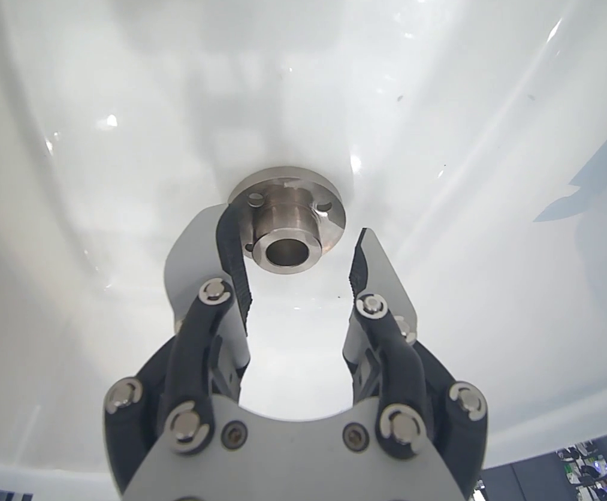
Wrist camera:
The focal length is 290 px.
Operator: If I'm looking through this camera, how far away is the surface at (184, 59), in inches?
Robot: 3 inches.
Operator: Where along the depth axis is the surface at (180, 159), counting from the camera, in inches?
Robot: 4 inches.
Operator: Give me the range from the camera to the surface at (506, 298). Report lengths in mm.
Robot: 223 millimetres.
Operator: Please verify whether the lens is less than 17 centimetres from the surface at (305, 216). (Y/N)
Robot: Y.
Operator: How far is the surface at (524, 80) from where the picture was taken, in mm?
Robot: 101 millimetres.
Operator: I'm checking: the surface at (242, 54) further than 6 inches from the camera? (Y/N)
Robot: N.
